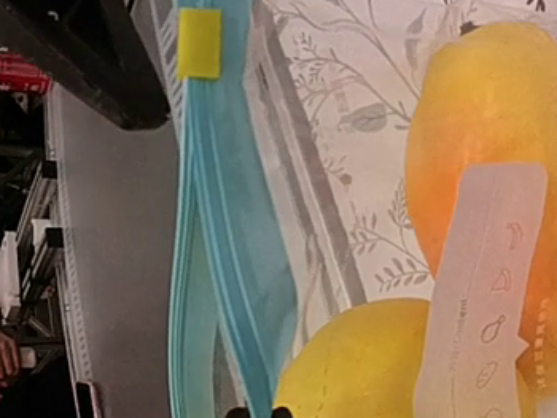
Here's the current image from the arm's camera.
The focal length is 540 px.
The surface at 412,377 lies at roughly 0.117 m from the camera.
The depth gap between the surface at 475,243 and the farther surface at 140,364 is 0.375 m.
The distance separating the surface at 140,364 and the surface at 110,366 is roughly 0.096 m.
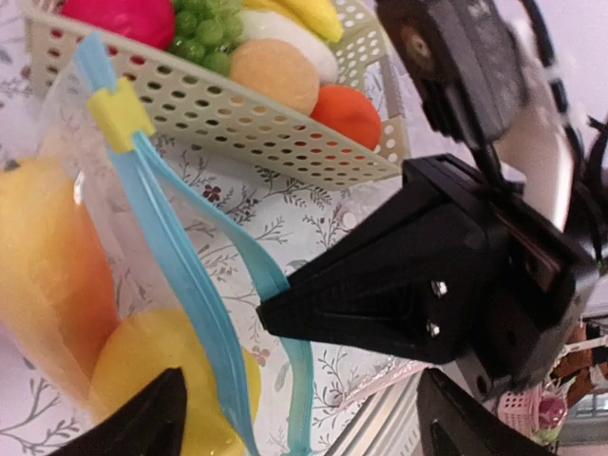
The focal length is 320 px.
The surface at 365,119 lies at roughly 0.248 m from the camera.
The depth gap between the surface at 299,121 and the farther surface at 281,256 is 0.067 m.
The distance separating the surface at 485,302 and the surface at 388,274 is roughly 0.040 m.
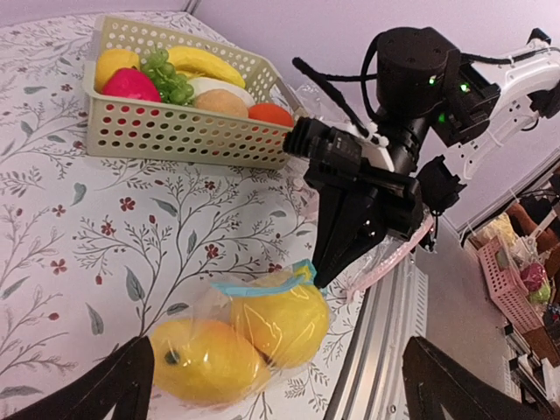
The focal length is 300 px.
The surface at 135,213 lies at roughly 0.264 m from the camera.
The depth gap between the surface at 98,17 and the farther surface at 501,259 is 0.359 m.
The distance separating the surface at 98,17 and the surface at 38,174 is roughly 0.227 m.
